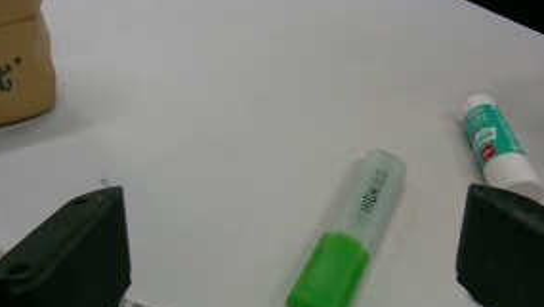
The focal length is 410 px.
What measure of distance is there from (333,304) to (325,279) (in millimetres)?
10

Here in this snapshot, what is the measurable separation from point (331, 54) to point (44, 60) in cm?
23.4

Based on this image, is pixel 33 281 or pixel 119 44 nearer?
pixel 33 281

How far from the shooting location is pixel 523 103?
14.66 inches

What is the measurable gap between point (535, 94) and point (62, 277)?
43.7cm

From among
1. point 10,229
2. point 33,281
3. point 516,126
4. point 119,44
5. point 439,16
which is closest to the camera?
point 33,281

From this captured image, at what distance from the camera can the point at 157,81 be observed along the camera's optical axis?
0.928 ft

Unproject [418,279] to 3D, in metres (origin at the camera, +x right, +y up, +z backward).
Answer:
(0.070, -0.060, -0.195)

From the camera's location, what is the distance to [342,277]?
0.170 m

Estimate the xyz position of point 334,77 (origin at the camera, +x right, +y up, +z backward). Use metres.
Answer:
(0.051, 0.061, -0.339)

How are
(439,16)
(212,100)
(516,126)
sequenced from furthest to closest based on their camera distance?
(439,16)
(516,126)
(212,100)

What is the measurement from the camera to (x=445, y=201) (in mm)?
245

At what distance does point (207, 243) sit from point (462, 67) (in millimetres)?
333

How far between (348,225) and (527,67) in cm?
36.1

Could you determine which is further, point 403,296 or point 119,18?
point 119,18

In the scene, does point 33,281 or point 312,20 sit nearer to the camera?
point 33,281

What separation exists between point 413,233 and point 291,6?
30.4cm

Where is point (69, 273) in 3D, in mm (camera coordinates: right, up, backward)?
(-33, -20, -66)

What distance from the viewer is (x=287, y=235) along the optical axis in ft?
0.655

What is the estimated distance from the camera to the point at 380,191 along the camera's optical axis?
8.51 inches

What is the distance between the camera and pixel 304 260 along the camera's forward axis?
0.624ft

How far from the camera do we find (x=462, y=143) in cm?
29.9

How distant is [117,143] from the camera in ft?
0.743
